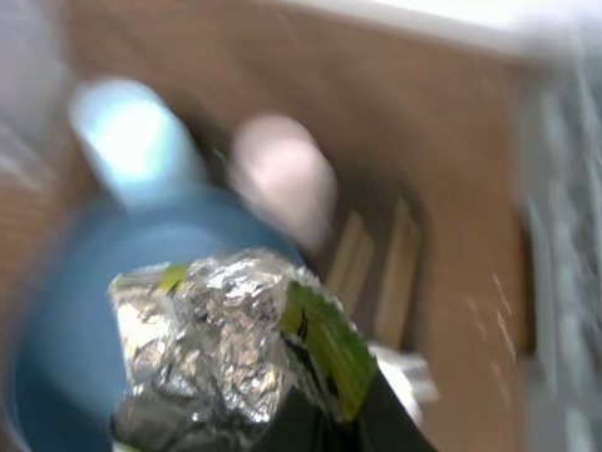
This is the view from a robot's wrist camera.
Seen from the camera, pixel (568, 313) lies at a depth of 0.311 metres.
In the real scene, pixel (75, 338) and pixel (212, 86) are separated by 0.247 metres, point to point.
Comparing pixel (15, 136) with pixel (393, 74), the object at greater depth is pixel (393, 74).
Pixel (393, 74) and pixel (15, 136) are 0.350 metres apart.
The nearer to the camera, of pixel (390, 264) and pixel (498, 124), is pixel (390, 264).
Between pixel (212, 86) and pixel (75, 338), the one that lies farther from the camera is pixel (212, 86).
